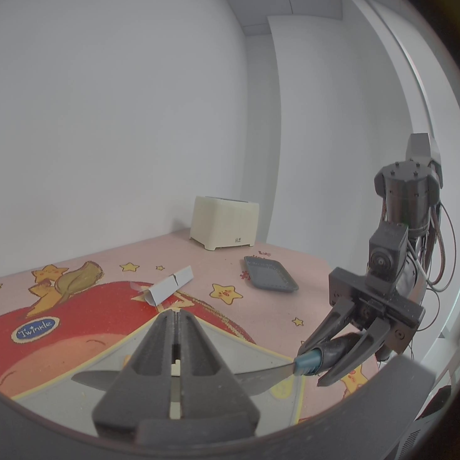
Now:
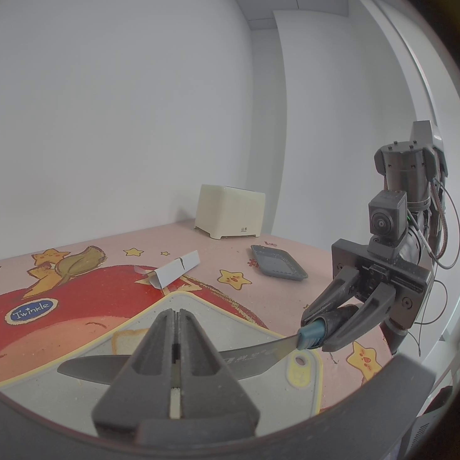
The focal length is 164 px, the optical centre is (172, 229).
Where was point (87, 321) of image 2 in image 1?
[87, 338]
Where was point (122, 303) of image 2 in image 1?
[119, 321]
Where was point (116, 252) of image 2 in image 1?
[112, 268]
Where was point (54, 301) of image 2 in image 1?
[56, 320]
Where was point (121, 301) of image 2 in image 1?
[118, 318]
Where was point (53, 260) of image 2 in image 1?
[52, 277]
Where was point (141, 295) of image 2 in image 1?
[137, 312]
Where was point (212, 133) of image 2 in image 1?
[206, 143]
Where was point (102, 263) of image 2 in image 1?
[100, 280]
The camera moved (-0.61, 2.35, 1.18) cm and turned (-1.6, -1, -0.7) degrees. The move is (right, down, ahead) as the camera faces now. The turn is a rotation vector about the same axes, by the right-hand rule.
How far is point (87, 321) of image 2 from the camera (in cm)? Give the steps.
Same point in image 1: (87, 338)
Lens distortion: too large to triangulate
Depth by eye: about 14.9 cm
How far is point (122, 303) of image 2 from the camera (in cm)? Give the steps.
Same point in image 1: (119, 321)
Lens distortion: too large to triangulate
Depth by eye: about 18.6 cm
